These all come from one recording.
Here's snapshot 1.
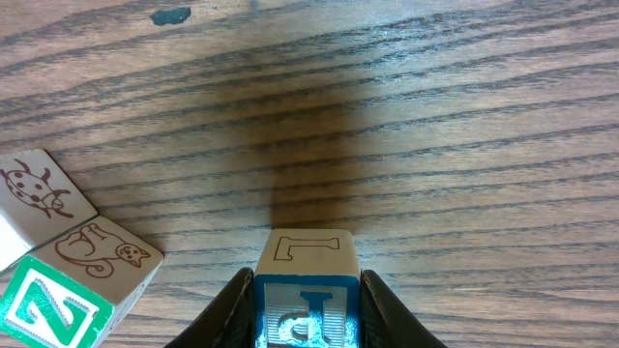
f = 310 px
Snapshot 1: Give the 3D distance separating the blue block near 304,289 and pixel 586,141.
Approx. 10cm
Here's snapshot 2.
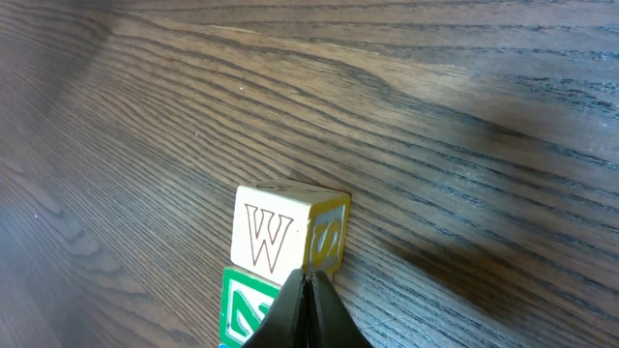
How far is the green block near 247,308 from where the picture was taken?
Approx. 11cm
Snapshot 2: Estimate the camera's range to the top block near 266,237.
Approx. 10cm
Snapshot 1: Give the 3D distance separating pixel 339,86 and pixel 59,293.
Approx. 10cm
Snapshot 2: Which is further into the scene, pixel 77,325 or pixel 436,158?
Pixel 77,325
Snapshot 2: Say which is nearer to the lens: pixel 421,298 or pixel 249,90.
Pixel 421,298
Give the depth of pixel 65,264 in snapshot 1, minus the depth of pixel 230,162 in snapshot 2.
-6cm
